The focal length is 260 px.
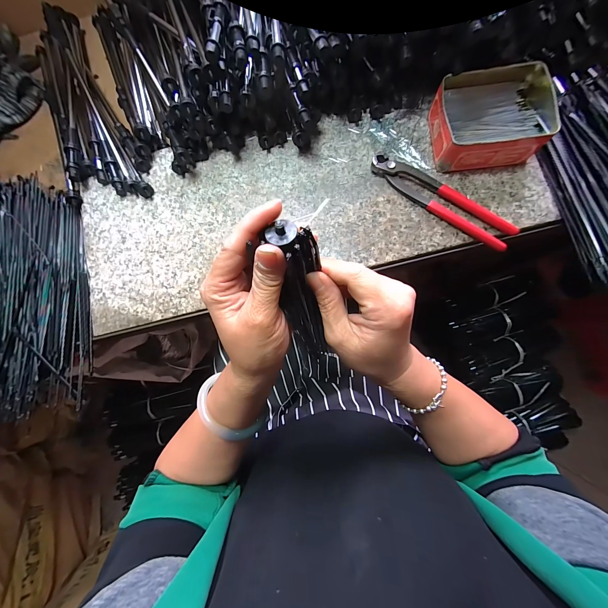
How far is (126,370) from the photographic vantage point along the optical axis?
73.6cm

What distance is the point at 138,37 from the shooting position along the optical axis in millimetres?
395

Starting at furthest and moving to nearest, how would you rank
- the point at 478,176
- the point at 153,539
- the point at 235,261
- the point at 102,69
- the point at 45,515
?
the point at 45,515 → the point at 102,69 → the point at 478,176 → the point at 153,539 → the point at 235,261

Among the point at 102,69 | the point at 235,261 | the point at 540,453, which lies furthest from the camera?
the point at 102,69

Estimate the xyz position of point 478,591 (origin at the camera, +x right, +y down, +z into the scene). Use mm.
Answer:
(104, 170, 152)

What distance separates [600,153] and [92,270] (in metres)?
0.673

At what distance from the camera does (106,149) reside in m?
0.377

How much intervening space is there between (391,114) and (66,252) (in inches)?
20.06

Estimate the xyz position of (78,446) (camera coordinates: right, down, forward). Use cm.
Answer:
(-98.2, 61.9, 111.2)

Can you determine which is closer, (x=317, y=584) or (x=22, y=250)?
(x=317, y=584)

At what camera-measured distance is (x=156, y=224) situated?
36.8 centimetres

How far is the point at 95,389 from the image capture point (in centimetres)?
112.2

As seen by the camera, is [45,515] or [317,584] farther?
[45,515]

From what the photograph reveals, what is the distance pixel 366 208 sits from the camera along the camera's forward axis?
0.343 metres

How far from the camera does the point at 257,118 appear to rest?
13.53 inches

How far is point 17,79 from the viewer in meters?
0.412

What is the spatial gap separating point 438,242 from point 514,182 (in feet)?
0.411

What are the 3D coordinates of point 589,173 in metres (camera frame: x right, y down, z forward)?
(0.342, -0.157, 0.306)

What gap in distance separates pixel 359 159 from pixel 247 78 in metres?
0.168

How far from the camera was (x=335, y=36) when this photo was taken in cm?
27.4

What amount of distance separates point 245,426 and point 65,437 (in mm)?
1341

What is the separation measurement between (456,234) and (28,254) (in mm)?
583
